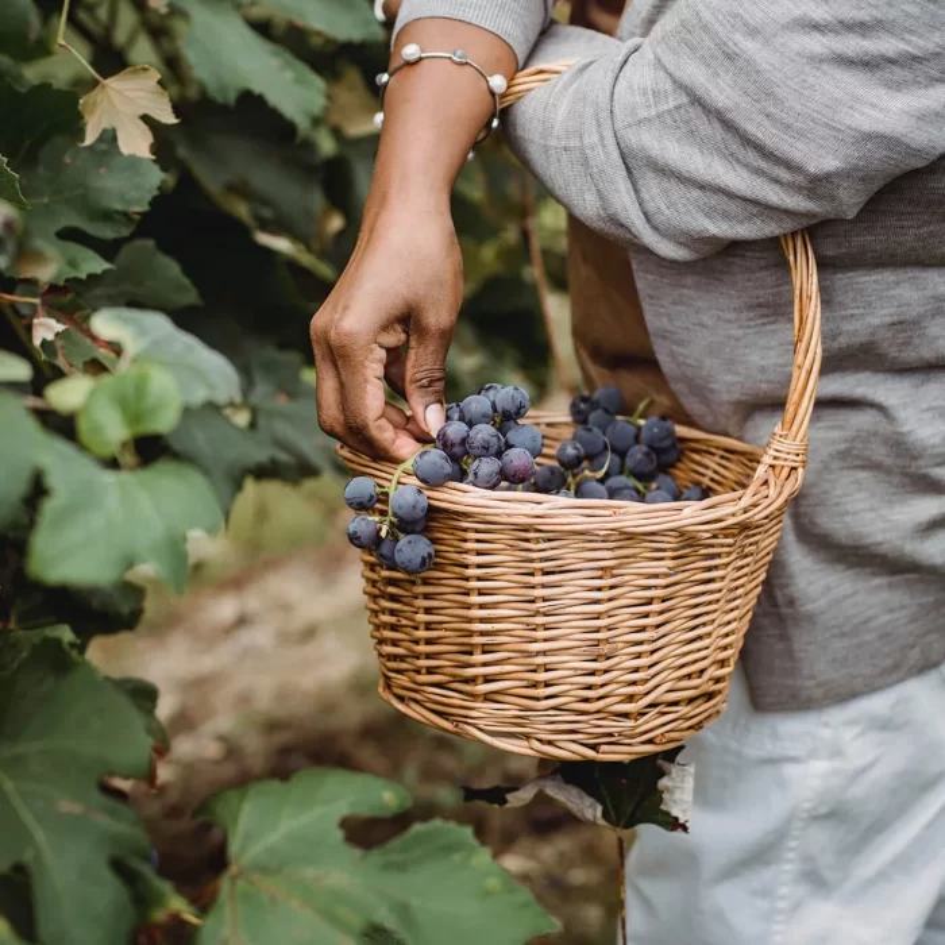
Planning a pinch grasp on the pearl bracelet at (461, 61): how wide is it (centimeters)? No need to be exact. Spell it out.
=> Seven centimetres
distance from camera to the basket handle at (803, 319) (centimeters)? No need to be exact. Spell it out.
=> Eighty-four centimetres
Along the viewing direction, how far away is the pearl bracelet at (461, 61) (centimeters)? No need to be exact. Spell it out.
=> Eighty-nine centimetres
